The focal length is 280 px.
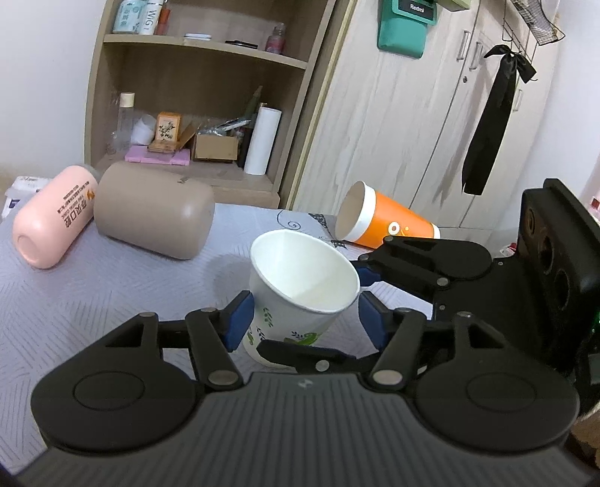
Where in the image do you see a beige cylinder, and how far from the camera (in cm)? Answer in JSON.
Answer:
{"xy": [154, 210], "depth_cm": 21.1}

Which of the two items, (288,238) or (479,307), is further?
(288,238)

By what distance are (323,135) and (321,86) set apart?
111mm

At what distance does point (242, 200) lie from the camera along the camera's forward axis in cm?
65.1

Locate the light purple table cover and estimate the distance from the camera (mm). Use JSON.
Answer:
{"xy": [94, 300], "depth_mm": 171}

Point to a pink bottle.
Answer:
(53, 217)

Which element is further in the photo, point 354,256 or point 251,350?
point 354,256

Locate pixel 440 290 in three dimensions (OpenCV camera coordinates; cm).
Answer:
(8.2, 3.6, 15.0)

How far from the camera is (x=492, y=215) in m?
1.09

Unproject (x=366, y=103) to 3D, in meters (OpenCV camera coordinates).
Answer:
(0.145, -0.292, 0.585)

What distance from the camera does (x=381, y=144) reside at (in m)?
0.66

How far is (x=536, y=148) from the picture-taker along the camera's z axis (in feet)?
3.08

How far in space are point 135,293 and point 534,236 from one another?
27.4 cm

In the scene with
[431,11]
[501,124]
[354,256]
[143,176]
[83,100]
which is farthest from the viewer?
[501,124]

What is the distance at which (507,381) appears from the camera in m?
0.05

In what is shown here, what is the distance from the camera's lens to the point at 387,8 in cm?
43.8

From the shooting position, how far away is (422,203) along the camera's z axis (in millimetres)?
837

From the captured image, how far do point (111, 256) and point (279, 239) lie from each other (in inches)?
6.57

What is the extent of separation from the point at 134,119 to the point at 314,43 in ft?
1.73

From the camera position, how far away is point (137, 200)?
0.21 meters
